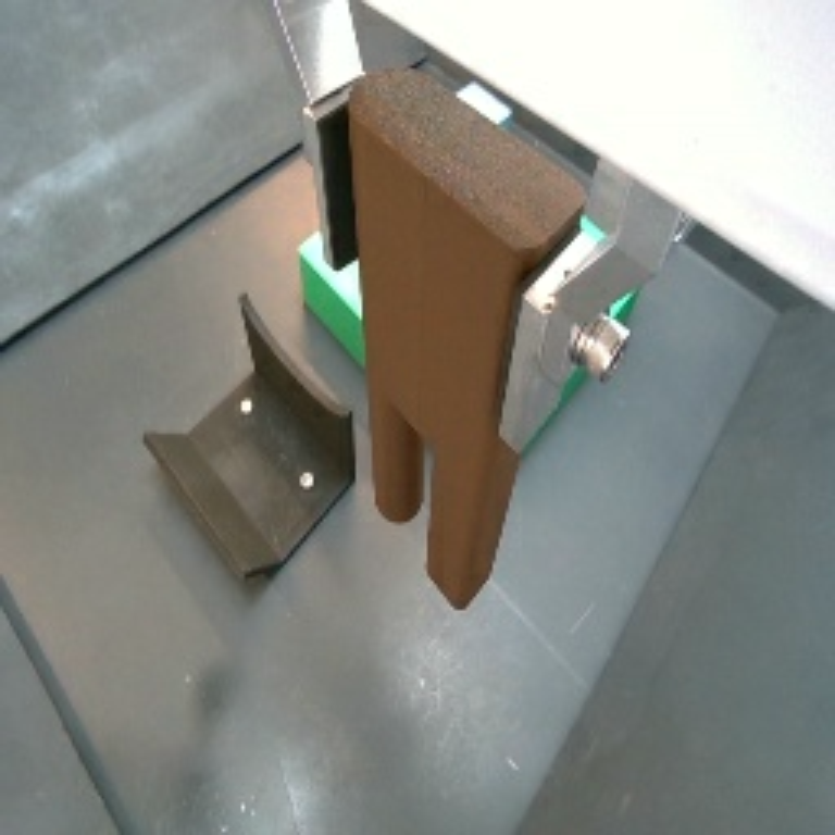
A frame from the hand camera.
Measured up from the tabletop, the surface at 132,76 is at 8.1 centimeters.
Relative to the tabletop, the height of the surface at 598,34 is 33.3 centimeters.
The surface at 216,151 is 2.7 centimeters above the tabletop.
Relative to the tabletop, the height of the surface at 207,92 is 5.6 centimeters.
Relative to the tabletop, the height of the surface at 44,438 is 0.0 centimeters.
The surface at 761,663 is 7.5 centimeters above the tabletop.
